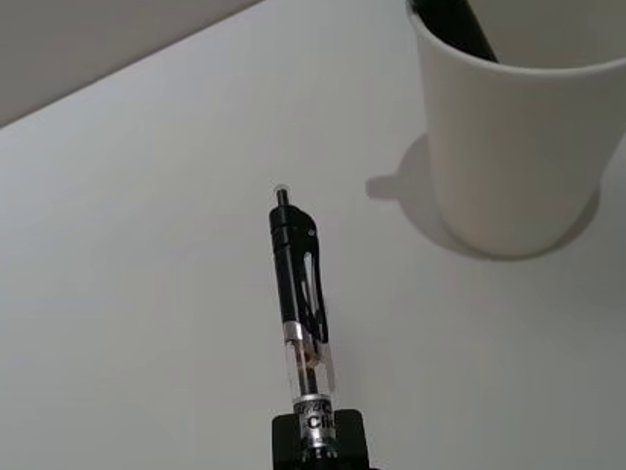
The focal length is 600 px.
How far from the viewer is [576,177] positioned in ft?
0.700

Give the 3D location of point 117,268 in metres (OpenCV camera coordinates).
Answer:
(-0.094, 0.016, 0.285)

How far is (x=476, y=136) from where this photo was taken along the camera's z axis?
20.3 cm

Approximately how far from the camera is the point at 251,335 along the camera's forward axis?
256 mm

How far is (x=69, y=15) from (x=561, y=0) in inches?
10.45

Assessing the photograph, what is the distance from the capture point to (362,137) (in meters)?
0.317

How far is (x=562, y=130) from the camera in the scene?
18.7 centimetres

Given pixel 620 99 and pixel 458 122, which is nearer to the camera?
pixel 620 99

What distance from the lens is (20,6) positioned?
0.325 m

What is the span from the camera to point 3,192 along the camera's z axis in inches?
12.73

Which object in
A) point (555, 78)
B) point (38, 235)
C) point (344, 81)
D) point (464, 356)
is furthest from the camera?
point (344, 81)

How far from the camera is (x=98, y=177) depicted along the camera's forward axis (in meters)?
0.322

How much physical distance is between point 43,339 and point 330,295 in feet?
0.429

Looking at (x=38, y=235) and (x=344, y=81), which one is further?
(x=344, y=81)

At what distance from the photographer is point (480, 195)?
0.232 metres

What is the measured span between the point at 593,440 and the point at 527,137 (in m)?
0.111

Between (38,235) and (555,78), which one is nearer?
(555,78)

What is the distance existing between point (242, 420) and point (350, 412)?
79mm

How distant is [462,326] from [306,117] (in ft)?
0.482

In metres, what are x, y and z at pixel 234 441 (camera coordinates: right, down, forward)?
(-0.030, 0.079, 0.230)

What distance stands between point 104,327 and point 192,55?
19.2 cm

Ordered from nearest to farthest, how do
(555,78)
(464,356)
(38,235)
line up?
(555,78) < (464,356) < (38,235)

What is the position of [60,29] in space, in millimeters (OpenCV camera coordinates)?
(-149, -120, 345)
